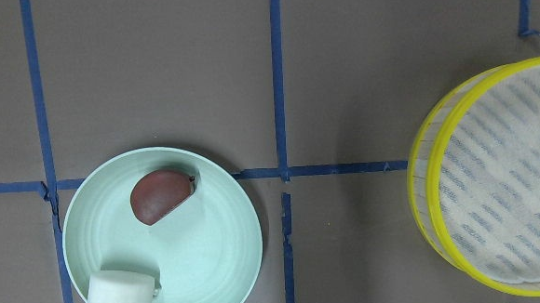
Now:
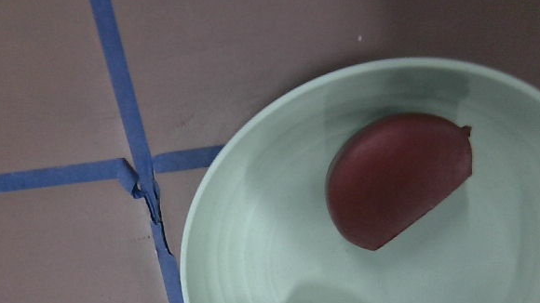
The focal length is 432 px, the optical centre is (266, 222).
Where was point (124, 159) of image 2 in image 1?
[42, 181]
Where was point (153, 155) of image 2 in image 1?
[57, 180]
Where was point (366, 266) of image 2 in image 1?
[160, 242]
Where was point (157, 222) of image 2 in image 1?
[56, 214]
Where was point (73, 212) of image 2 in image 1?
[10, 207]
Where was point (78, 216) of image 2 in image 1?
[13, 209]
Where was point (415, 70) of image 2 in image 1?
[169, 152]
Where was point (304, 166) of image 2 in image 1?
[130, 190]
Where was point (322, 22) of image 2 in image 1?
[139, 129]
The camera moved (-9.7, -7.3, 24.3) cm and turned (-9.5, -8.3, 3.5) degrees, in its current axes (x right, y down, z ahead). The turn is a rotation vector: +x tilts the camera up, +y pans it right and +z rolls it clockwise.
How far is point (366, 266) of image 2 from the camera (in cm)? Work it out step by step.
Match in image 1: (160, 242)
Lens distortion: small
Without the rotation = (160, 242) rotated by (9.5, 8.3, -3.5) degrees = (223, 175)
Shift in x = 223 − 366 = -143 px
Pixels from centre = 223 − 266 = -43 px
Depth = (focal length × move right − pixels from centre × move ahead) / shift = (432 × (-9.7) − (-43) × 24.3) / (-143) = (-4190.4 − (-1044.9)) / (-143) = -3145.5 / (-143) = 22.0 cm
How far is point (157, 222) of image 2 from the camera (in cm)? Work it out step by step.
Match in image 1: (56, 214)
Lens distortion: small
Without the rotation = (56, 214) rotated by (9.5, 8.3, -3.5) degrees = (124, 154)
Shift in y = 154 − 222 = -68 px
Pixels from centre = 154 − 222 = -68 px
Depth = (focal length × move down − pixels from centre × move ahead) / shift = (432 × (-7.3) − (-68) × 24.3) / (-68) = (-3153.6 − (-1652.4)) / (-68) = -1501.2 / (-68) = 22.1 cm
